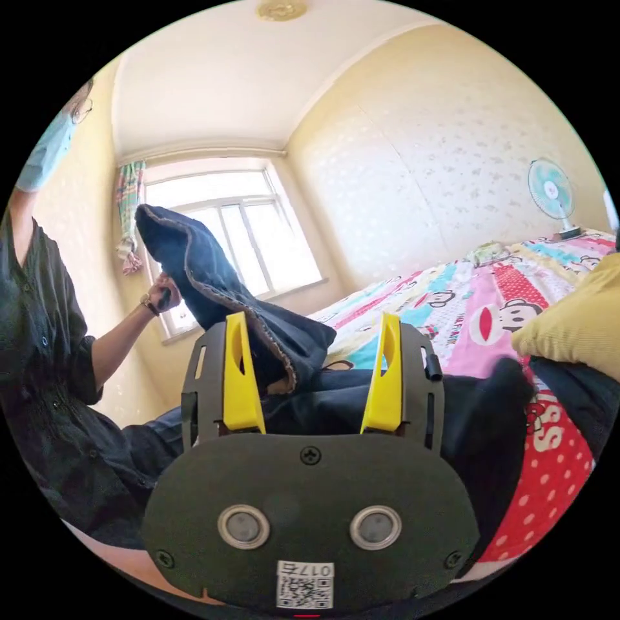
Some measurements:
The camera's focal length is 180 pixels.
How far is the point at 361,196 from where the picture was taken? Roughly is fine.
Estimated at 1.6 m.
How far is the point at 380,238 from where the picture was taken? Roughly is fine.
Estimated at 1.7 m.
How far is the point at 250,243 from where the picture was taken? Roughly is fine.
Estimated at 2.0 m.
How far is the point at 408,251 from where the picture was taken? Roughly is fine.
Estimated at 1.5 m.
